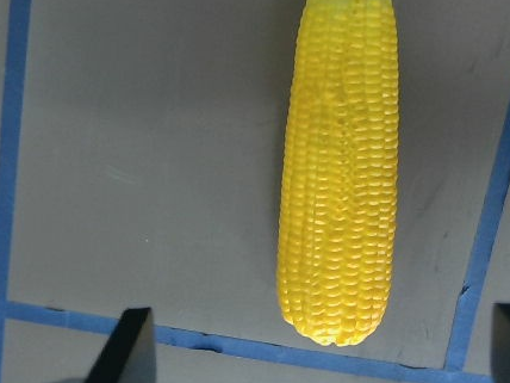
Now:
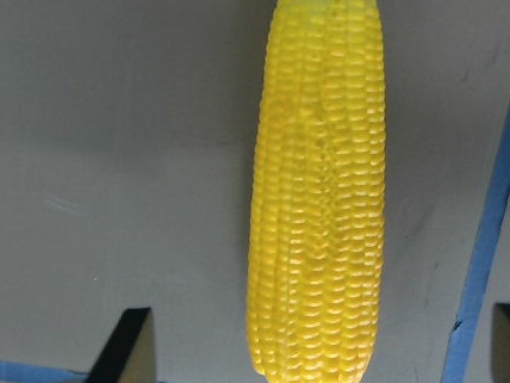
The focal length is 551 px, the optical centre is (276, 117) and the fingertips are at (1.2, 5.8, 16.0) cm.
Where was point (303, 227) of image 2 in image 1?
[326, 193]
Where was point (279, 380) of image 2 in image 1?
[305, 325]
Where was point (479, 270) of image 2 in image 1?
[484, 240]
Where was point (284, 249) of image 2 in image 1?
[310, 212]
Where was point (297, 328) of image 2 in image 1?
[320, 280]
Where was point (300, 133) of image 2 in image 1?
[325, 112]
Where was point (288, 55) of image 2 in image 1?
[315, 47]
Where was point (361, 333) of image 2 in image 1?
[376, 287]
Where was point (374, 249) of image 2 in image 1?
[388, 215]
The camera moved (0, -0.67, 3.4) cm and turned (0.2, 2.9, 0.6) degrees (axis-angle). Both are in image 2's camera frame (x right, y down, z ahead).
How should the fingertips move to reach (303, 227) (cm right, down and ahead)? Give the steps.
Match in image 1: (326, 193)
Lens distortion: small
Corrected for the turn = (326, 193) rotated by (-0.2, -2.9, -0.6) degrees = (299, 194)
Disparity in y = 194 − 227 = -33 px
Pixels from centre = 194 − 117 = 77 px
Depth = (focal length × move down − pixels from centre × move ahead) ÷ disparity = (551 × (-0.67) − 77 × 3.4) ÷ (-33) = (-369.17 − 261.8) ÷ (-33) = -630.97 ÷ (-33) = 19.1 cm
Right of the camera = (x − centre x) × depth ÷ focal length = (303 − 276) × 19.1 ÷ 551 = 0.9 cm
Down from the camera = (y − centre y) × depth ÷ focal length = (227 − 117) × 19.1 ÷ 551 = 3.8 cm
Offset = (right, down, depth) − fingertips = (0.9, 3.8, 19.1) − (1.2, 5.8, 16.0) = (-0.3, -2.0, 3.1) cm
Is that point where the fingertips would close? no
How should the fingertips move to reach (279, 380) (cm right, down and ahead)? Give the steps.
Match in image 1: (305, 325)
Lens distortion: small
Corrected for the turn = (305, 325) rotated by (-0.2, -2.9, -0.6) degrees = (279, 327)
Disparity in y = 327 − 380 = -53 px
Pixels from centre = 327 − 117 = 210 px
Depth = (focal length × move down − pixels from centre × move ahead) ÷ disparity = (551 × (-0.67) − 210 × 3.4) ÷ (-53) = (-369.17 − 714) ÷ (-53) = -1083.17 ÷ (-53) = 20.4 cm
Right of the camera = (x − centre x) × depth ÷ focal length = (279 − 276) × 20.4 ÷ 551 = 0.1 cm
Down from the camera = (y − centre y) × depth ÷ focal length = (380 − 117) × 20.4 ÷ 551 = 9.7 cm
Offset = (right, down, depth) − fingertips = (0.1, 9.7, 20.4) − (1.2, 5.8, 16.0) = (-1.1, 3.9, 4.4) cm
Is that point where the fingertips would close? no
